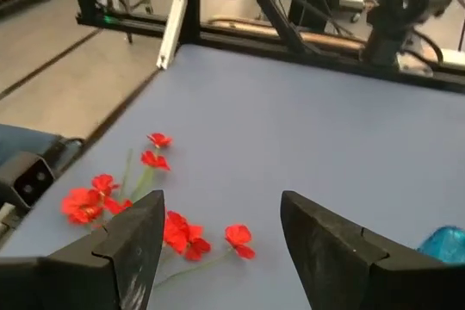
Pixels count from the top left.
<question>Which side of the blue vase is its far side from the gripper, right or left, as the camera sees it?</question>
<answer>right</answer>
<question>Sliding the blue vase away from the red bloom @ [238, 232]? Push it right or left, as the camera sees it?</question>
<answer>right</answer>
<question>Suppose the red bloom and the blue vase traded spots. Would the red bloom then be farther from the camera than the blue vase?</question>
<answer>no</answer>
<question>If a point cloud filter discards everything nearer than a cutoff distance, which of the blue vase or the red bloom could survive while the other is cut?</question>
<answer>the red bloom</answer>
